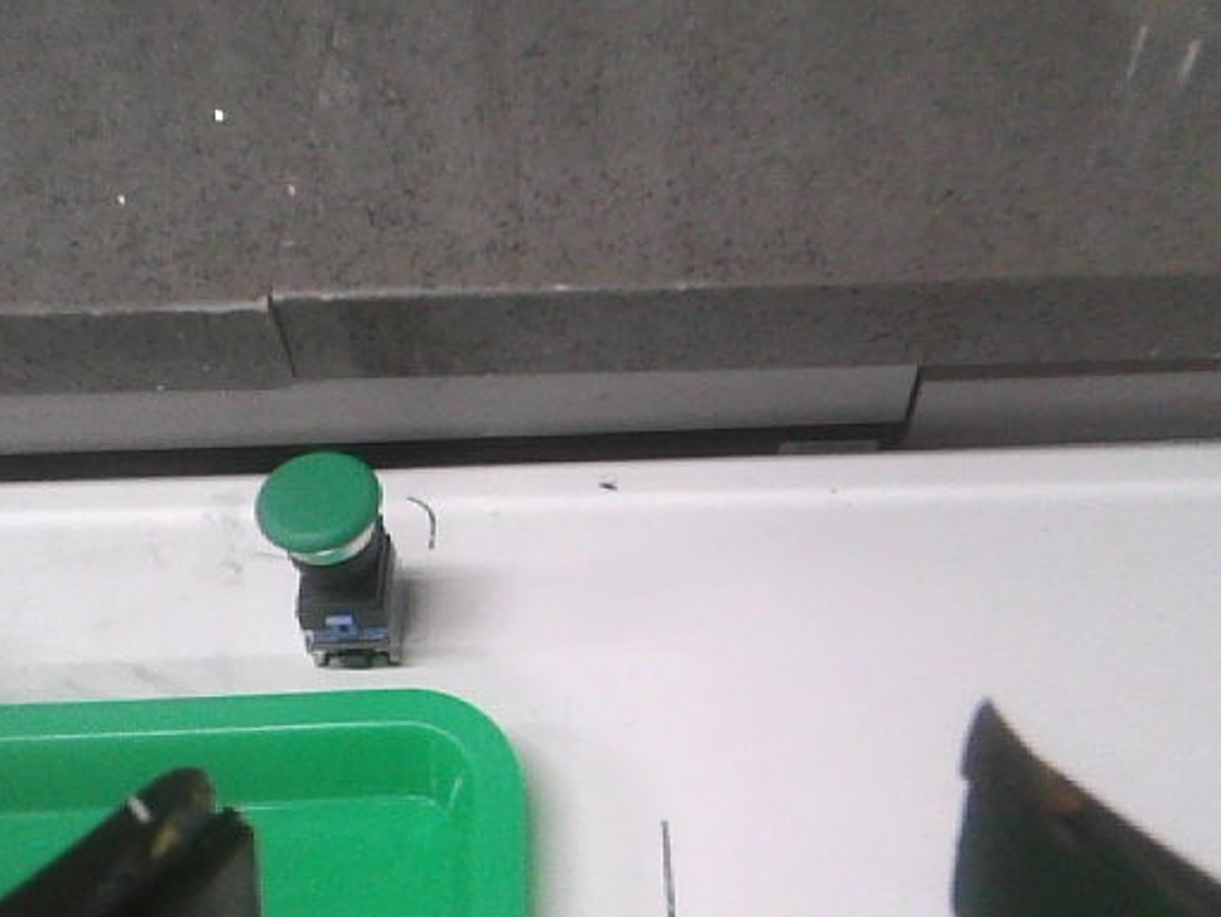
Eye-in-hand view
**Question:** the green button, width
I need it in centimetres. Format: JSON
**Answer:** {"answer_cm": 3.6}

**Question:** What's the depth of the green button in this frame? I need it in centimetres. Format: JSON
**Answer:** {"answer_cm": 35.7}

